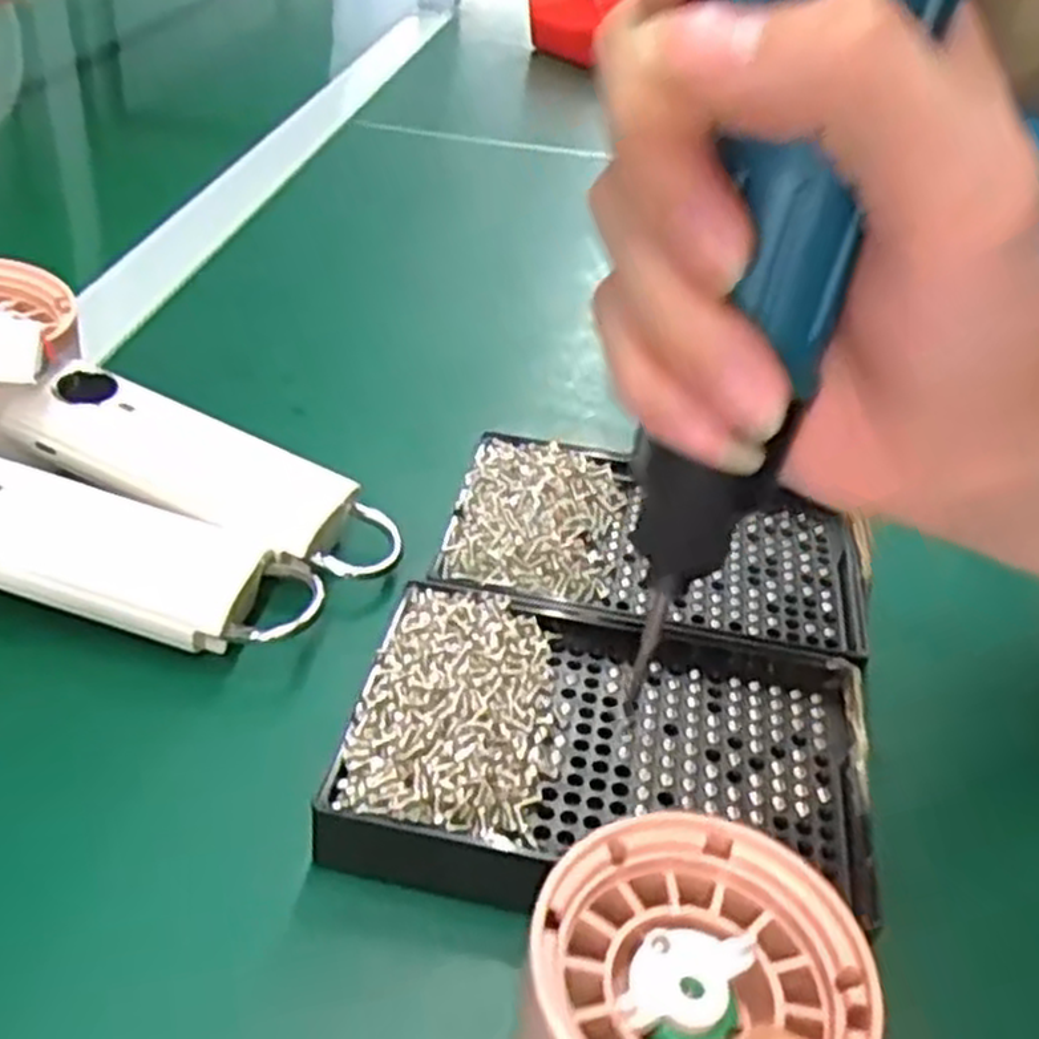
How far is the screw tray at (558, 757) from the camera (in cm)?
27.6
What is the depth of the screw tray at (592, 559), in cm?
34.0
